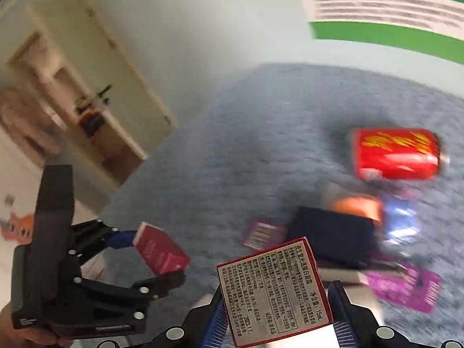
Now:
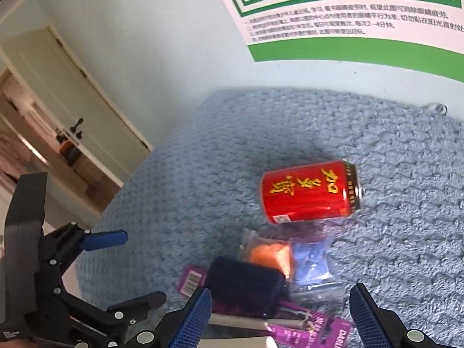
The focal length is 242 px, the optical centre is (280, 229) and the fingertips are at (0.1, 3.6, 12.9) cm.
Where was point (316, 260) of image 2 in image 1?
[405, 215]
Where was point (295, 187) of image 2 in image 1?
[389, 144]
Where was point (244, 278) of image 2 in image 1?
[337, 227]
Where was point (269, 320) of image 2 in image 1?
[364, 270]
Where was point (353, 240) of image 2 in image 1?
[432, 203]
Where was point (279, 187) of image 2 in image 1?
[375, 143]
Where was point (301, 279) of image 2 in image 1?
[391, 232]
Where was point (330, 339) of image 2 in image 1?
[422, 294]
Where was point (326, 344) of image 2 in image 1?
[419, 298]
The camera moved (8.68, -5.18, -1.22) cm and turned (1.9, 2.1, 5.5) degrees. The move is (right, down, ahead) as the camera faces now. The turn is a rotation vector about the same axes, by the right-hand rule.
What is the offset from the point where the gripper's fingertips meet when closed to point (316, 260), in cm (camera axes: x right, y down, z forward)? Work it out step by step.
Match in image 1: (405, 215)
Lens distortion: too large to triangulate
Depth by eye ≈ 24.6 cm
Right of the camera = (x - centre x) · depth / focal length = (316 - 280) · 24.6 / 242 = 3.7 cm
Down from the camera = (y - centre y) · depth / focal length = (260 - 229) · 24.6 / 242 = 3.2 cm
Offset = (right, down, depth) - fingertips = (3.7, 3.2, 24.6) - (0.1, 3.6, 12.9) = (3.6, -0.4, 11.7) cm
Between the fingers? no
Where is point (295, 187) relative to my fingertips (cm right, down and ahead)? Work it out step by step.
Match in image 1: (389, 144)
Lens distortion: too large to triangulate
Depth by eye ≈ 25.3 cm
Right of the camera = (x - centre x) · depth / focal length = (295 - 280) · 25.3 / 242 = 1.6 cm
Down from the camera = (y - centre y) · depth / focal length = (187 - 229) · 25.3 / 242 = -4.4 cm
Offset = (right, down, depth) - fingertips = (1.6, -4.4, 25.3) - (0.1, 3.6, 12.9) = (1.5, -8.0, 12.4) cm
Between the fingers? no
